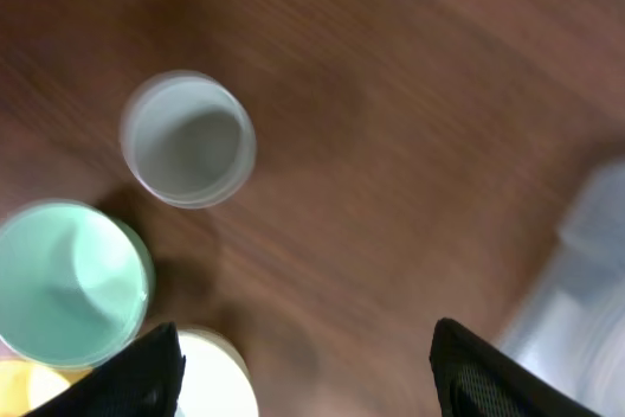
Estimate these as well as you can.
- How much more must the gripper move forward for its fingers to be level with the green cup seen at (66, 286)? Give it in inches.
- 7.3in
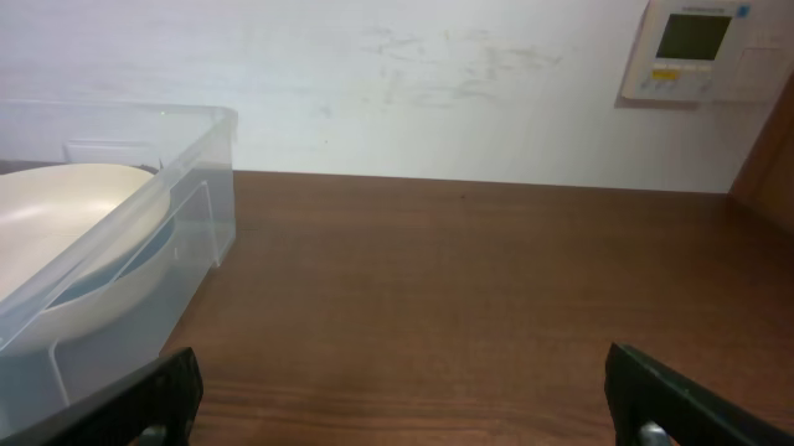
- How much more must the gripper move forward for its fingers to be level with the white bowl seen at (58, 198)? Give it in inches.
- 11.1in
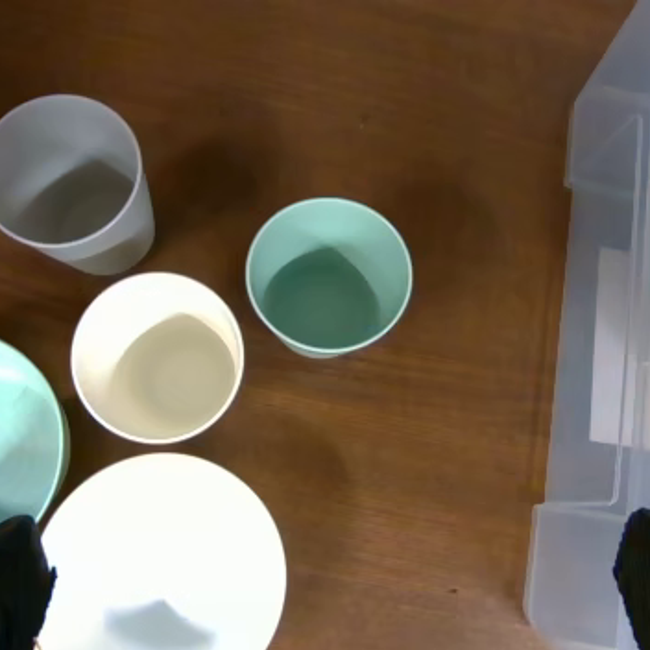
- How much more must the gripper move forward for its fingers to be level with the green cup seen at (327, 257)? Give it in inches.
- 10.5in
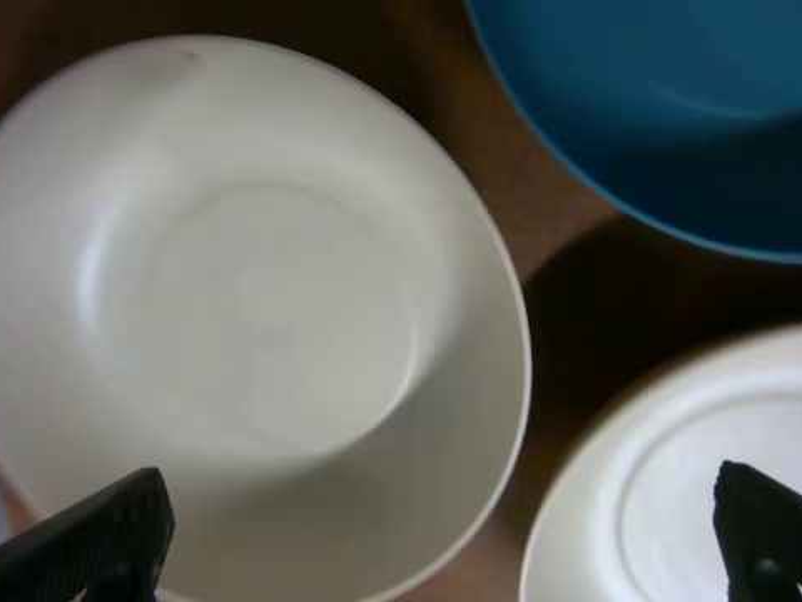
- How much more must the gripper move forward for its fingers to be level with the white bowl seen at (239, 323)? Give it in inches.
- 5.0in
